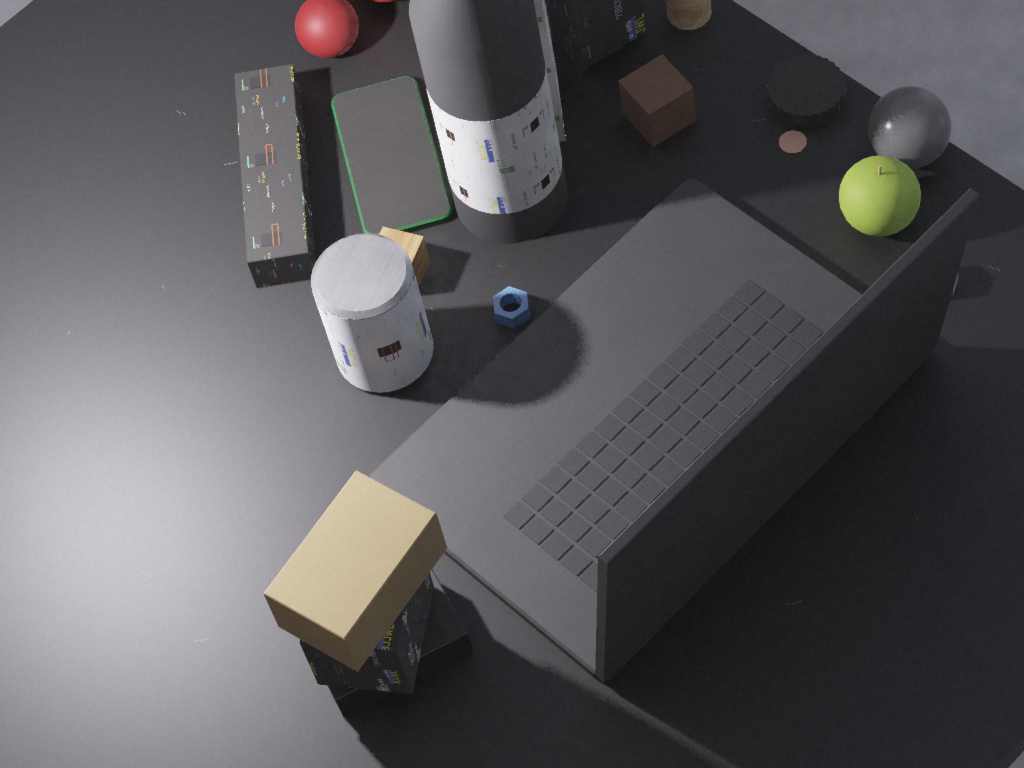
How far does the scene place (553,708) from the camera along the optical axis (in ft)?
5.716

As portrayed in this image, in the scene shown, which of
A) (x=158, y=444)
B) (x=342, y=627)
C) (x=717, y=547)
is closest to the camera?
(x=342, y=627)

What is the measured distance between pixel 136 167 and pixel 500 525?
46.0 centimetres

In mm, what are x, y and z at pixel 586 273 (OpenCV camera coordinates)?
(56, -83, 1912)

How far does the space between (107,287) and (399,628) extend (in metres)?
0.449

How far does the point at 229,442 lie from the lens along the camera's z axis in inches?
74.27

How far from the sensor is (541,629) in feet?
5.785

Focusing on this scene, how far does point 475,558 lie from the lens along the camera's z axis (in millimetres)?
1797

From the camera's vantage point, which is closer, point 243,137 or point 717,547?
point 717,547

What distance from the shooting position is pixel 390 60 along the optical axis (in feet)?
6.751

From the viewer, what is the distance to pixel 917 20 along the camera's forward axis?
295.4cm

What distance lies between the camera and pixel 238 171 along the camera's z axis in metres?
2.018

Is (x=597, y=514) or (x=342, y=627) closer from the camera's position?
(x=342, y=627)

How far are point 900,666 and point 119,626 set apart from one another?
55.4 cm

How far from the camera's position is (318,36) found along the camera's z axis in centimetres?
202.9

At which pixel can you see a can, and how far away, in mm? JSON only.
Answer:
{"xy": [372, 312], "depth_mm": 1800}

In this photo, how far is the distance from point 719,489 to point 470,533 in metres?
0.243

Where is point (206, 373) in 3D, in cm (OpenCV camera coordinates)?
(-23.2, -0.8, 192.1)
